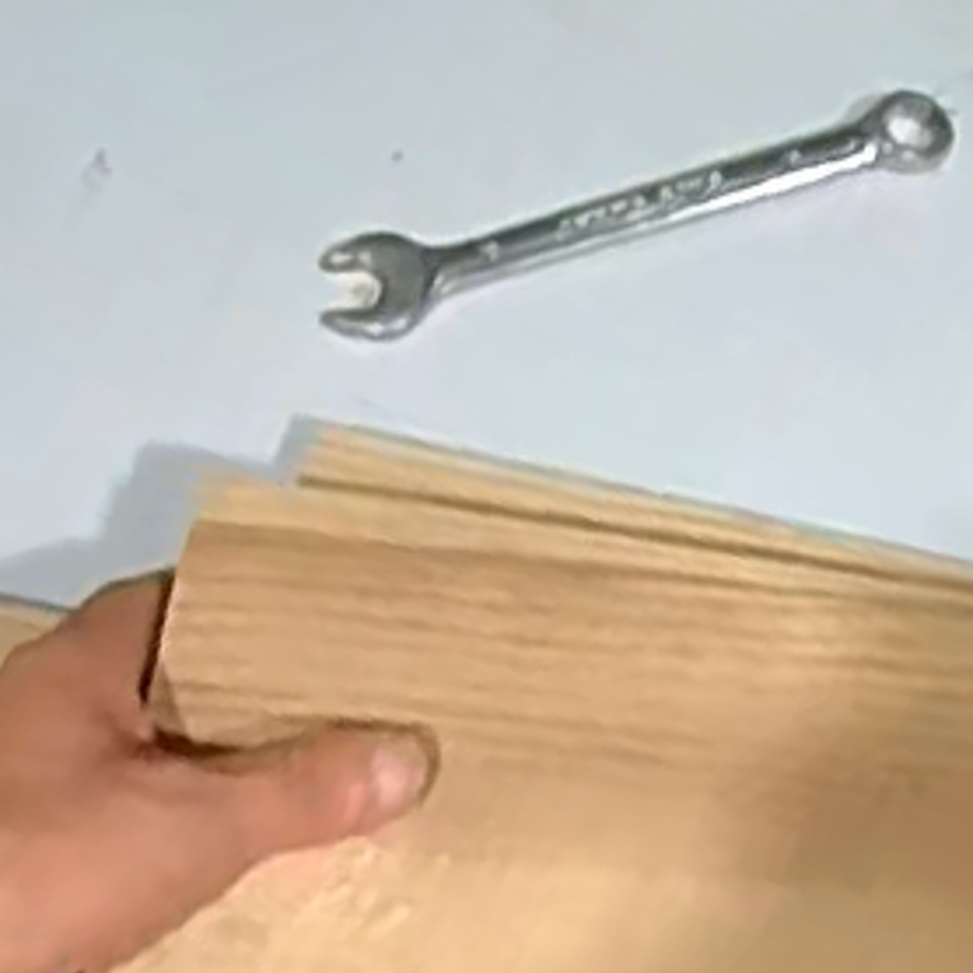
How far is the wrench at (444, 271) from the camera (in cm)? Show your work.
Edge pixels: (327, 309), (953, 144)
True size across the line of sight ≈ 19.6 cm
Size in the image = √((953 - 327)² + (309 - 144)²) = 647 px
Focal length ≈ 1980 px
Distance = focal length × true size / size in the image = 1980 × 19.6 / 647 = 60.0 cm
